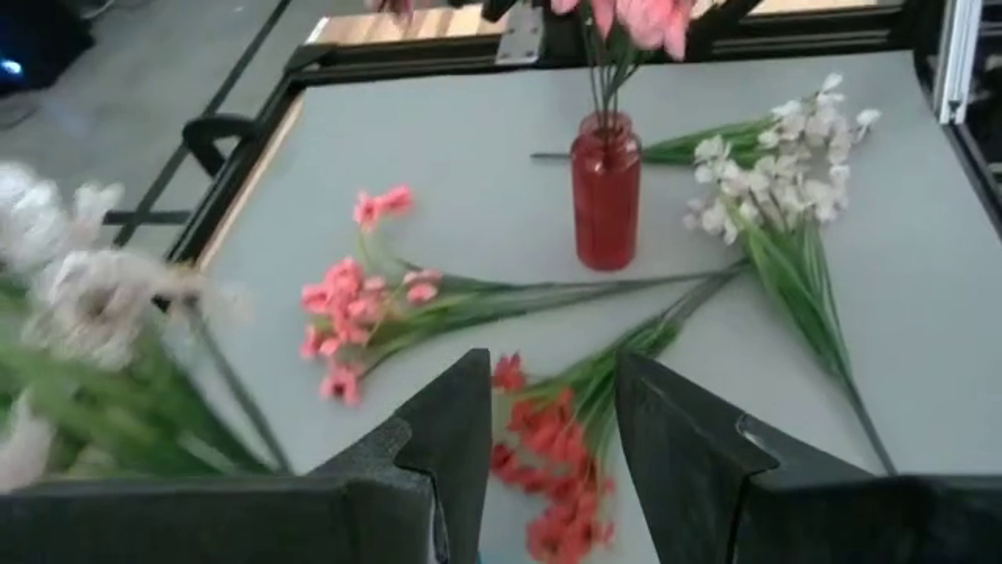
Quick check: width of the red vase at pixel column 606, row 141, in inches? Maybe 1.9in.
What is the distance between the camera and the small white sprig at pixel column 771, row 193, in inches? The camera is 16.5in from the small white sprig at pixel column 771, row 193.
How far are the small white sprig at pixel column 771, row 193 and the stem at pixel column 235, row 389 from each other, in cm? They're about 47.6cm apart.
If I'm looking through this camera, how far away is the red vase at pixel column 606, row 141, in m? It's roughly 0.351m from the lens.
